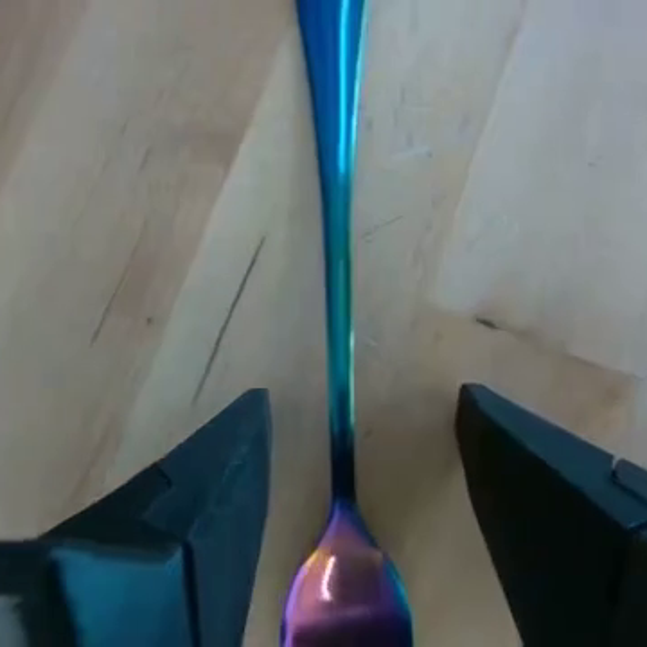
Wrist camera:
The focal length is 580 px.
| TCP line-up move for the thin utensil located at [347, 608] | 6 mm left, then 24 mm down |
